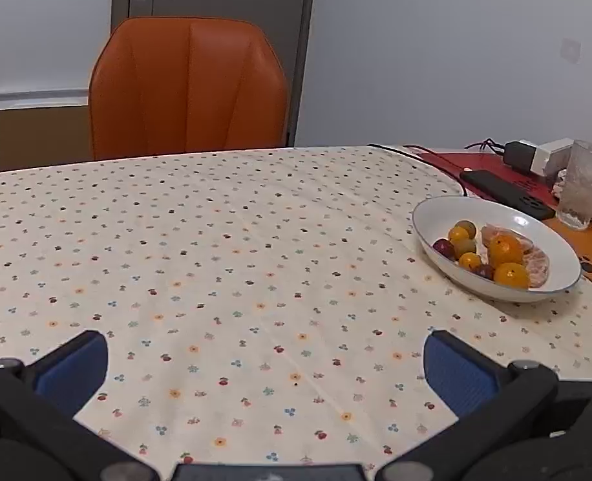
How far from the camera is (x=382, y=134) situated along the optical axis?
66.03 inches

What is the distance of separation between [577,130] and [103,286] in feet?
3.461

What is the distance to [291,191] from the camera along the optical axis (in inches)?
24.17

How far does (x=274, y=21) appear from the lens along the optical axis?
1969 millimetres

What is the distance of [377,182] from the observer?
687 mm

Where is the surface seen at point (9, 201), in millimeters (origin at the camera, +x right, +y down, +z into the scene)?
(-341, -44, 500)

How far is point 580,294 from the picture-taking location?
19.09 inches

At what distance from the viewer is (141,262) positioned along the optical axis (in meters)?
0.439

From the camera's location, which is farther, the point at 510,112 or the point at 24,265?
the point at 510,112

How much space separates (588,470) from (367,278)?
41.4 cm

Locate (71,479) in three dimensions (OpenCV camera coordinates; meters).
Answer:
(-0.030, 0.033, 0.055)

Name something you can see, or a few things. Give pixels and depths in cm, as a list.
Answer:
- flower-printed cloth (178, 255): 46.0 cm

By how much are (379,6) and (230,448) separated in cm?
165.2

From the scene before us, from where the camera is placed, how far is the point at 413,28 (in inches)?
56.24

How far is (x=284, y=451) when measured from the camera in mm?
283

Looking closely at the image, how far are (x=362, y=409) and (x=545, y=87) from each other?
40.92 inches

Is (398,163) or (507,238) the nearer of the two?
(507,238)

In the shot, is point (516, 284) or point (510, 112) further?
point (510, 112)
